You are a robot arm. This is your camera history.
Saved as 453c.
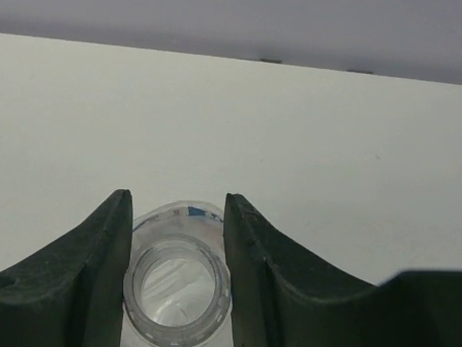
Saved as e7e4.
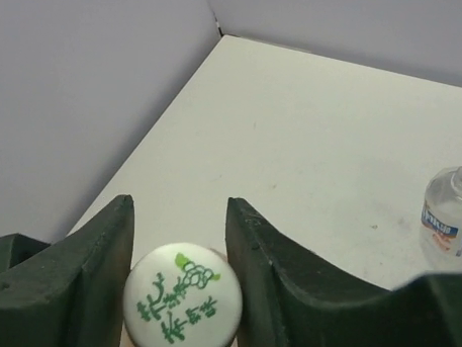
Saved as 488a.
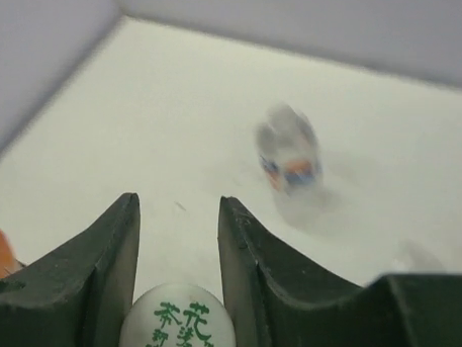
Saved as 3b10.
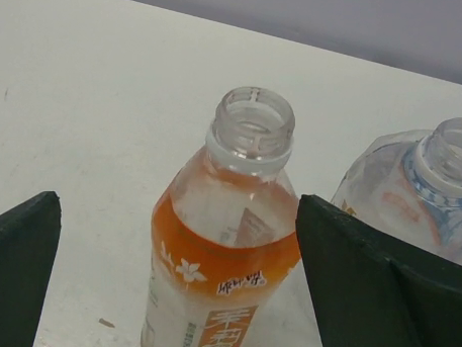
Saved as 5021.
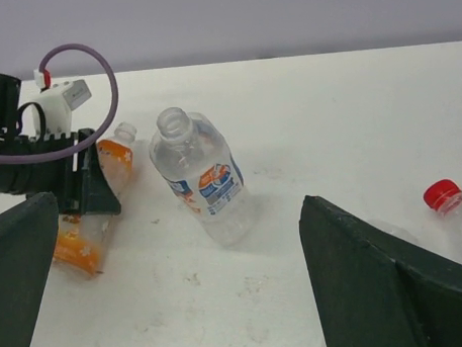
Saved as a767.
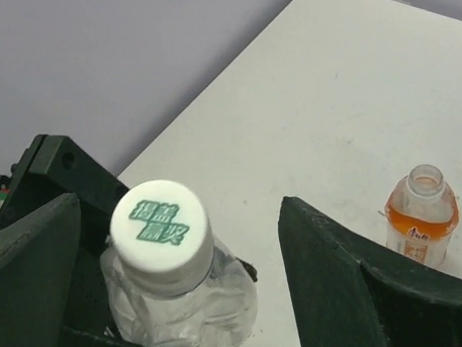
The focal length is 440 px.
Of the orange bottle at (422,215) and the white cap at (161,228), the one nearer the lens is the white cap.
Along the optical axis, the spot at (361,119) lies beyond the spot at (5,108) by one hundred twenty-three millimetres.
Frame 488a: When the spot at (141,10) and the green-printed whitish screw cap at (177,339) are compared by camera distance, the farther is the spot at (141,10).
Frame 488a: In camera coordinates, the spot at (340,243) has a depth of six hundred two millimetres.
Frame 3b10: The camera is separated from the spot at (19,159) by three hundred eighty-three millimetres.
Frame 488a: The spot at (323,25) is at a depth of seven hundred nineteen millimetres.
